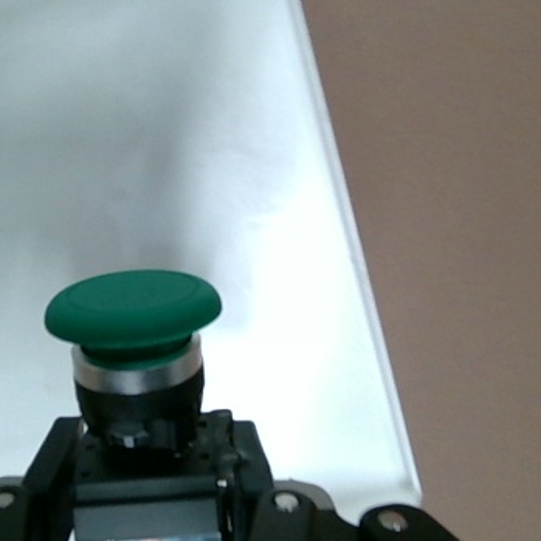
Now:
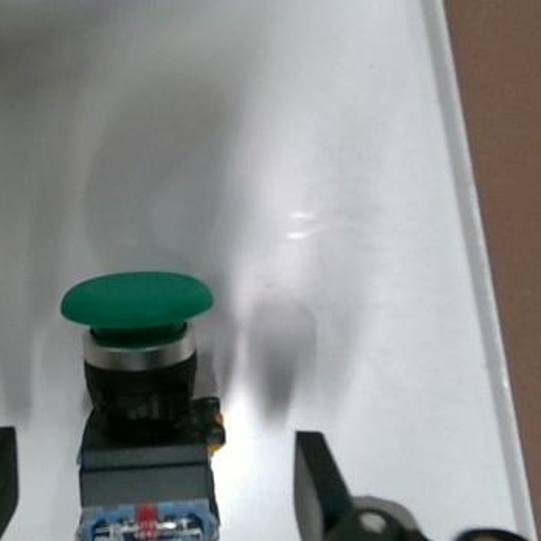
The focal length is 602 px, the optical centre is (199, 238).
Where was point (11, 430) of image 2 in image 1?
on the gripper
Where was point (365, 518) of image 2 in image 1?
on the gripper
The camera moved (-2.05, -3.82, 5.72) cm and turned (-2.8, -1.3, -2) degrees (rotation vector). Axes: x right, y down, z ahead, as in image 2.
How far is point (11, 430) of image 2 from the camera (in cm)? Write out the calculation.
Match in image 1: it moves with the camera, so can't triangulate
Depth by eye ≈ 15.0 cm
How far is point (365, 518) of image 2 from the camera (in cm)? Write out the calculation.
Match in image 1: it moves with the camera, so can't triangulate
Depth by eye ≈ 11.0 cm
